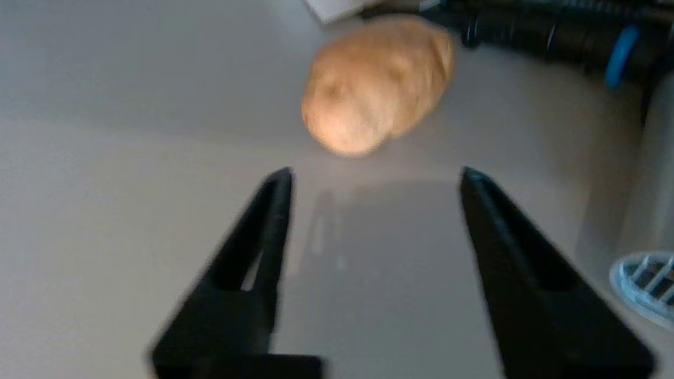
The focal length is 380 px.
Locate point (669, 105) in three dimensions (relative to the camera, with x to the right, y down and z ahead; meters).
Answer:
(0.137, -0.035, 0.150)

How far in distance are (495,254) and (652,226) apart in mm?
83

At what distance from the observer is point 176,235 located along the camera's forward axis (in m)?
0.196

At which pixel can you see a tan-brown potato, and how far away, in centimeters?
(377, 83), 18.0 centimeters

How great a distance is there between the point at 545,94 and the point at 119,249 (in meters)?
0.252

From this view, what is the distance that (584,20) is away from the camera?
0.204 meters

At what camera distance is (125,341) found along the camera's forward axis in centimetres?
16.8

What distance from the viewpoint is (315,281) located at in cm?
17.2

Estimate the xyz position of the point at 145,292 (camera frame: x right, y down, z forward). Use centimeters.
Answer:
(-9.1, 4.9, 18.0)

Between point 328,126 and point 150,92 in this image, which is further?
point 150,92

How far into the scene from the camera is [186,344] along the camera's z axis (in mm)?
63

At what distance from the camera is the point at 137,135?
238 millimetres

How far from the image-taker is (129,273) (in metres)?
0.187

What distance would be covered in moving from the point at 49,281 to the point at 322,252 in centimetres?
13.7

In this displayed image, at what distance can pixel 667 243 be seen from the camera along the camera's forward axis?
0.122 m

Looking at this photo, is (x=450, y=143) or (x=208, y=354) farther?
(x=450, y=143)

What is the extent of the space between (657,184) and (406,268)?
0.101 m

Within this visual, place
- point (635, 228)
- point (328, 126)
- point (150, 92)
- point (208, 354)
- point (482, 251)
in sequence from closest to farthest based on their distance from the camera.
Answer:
point (208, 354), point (482, 251), point (635, 228), point (328, 126), point (150, 92)
